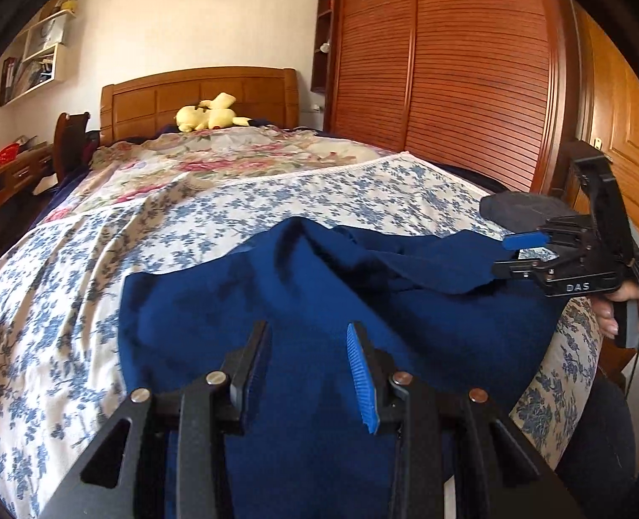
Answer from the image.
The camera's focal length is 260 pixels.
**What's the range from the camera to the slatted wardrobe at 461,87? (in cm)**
74.7 cm

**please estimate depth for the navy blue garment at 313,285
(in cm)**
24.5 cm

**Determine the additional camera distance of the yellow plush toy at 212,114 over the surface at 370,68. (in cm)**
17.5 cm

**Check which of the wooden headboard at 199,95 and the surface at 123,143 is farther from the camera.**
The wooden headboard at 199,95

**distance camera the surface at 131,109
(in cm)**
114.3 cm

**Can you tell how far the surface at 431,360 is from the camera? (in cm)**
17.2 cm

